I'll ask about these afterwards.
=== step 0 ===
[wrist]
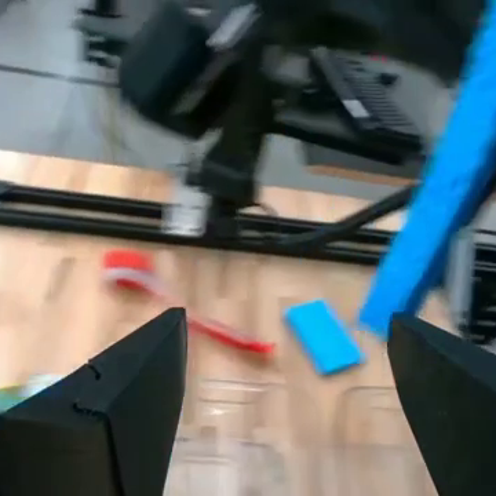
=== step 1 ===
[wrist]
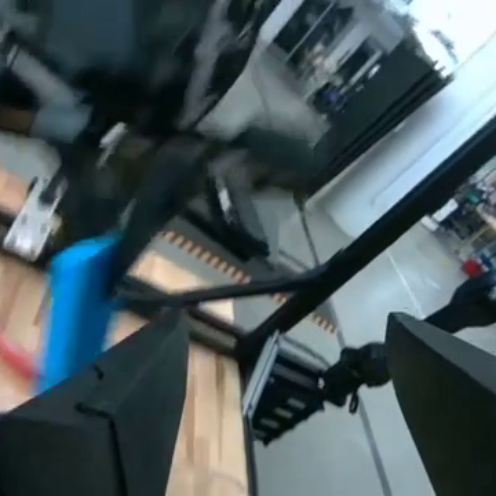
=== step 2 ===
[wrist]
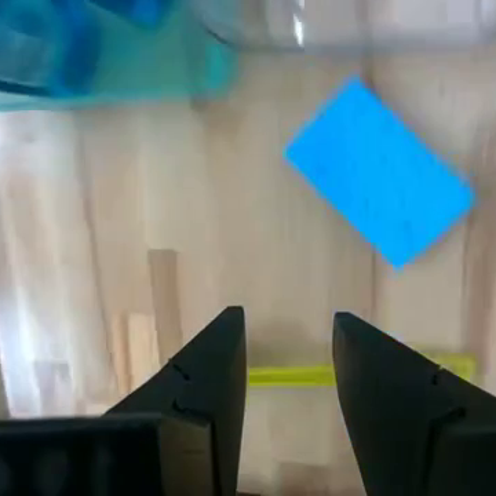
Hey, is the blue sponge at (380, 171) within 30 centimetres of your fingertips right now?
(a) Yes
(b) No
a
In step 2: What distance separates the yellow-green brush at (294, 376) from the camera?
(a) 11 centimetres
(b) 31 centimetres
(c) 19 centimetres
b
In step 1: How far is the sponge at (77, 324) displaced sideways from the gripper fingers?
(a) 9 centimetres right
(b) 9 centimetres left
b
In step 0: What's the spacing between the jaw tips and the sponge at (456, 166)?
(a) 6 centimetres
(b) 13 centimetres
a
